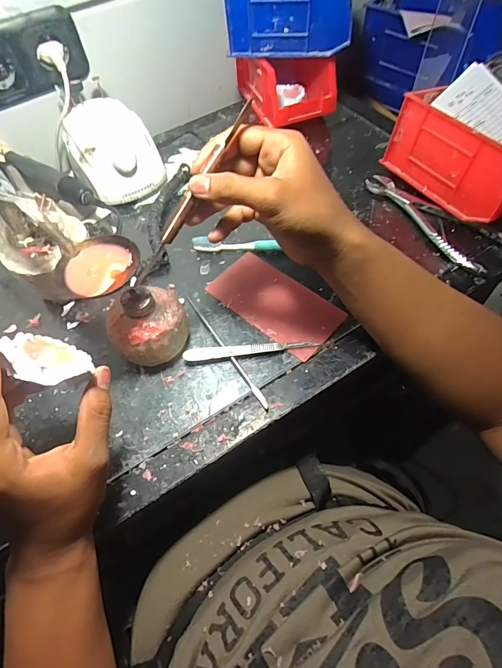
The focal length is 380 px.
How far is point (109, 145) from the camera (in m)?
0.479
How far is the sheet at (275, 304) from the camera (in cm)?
42.7
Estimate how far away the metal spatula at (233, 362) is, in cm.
39.3
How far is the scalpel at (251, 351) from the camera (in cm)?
38.9
